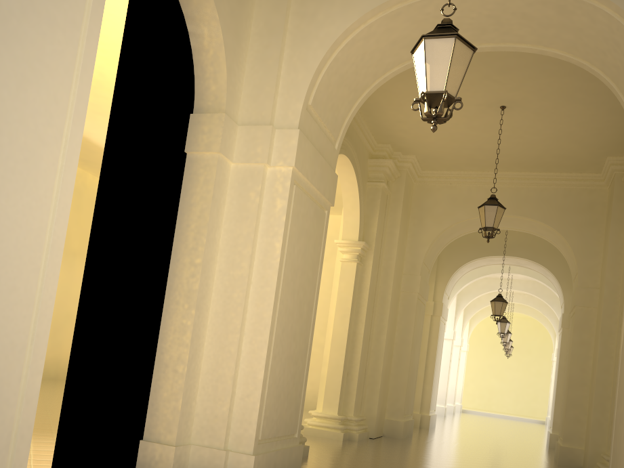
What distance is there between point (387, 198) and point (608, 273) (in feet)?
16.6

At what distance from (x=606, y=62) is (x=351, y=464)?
252 inches

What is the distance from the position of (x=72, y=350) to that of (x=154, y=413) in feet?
4.25

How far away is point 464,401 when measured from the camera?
38.3m

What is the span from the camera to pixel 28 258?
10.8 ft

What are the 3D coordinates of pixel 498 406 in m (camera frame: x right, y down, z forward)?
(12.25, 11.26, 37.54)

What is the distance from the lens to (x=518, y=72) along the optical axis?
10064 millimetres

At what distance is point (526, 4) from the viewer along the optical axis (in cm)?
679

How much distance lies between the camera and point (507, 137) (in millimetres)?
12490

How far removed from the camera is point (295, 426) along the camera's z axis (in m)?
7.14

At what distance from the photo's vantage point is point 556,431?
16.6 meters

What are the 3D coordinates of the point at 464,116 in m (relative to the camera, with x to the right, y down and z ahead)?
(2.94, -2.24, 11.83)

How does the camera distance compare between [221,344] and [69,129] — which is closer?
[69,129]

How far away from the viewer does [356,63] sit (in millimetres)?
7506

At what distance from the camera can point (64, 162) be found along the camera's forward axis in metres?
3.56

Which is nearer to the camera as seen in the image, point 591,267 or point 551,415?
point 591,267

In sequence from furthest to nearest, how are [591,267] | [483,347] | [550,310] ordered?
[483,347]
[550,310]
[591,267]

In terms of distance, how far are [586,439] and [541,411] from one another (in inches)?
1060

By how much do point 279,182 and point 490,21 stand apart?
309 cm

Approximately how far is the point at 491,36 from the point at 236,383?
5097 mm

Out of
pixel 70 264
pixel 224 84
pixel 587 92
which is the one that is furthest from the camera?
pixel 70 264

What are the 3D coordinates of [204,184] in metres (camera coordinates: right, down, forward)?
(-1.15, -0.52, 6.57)
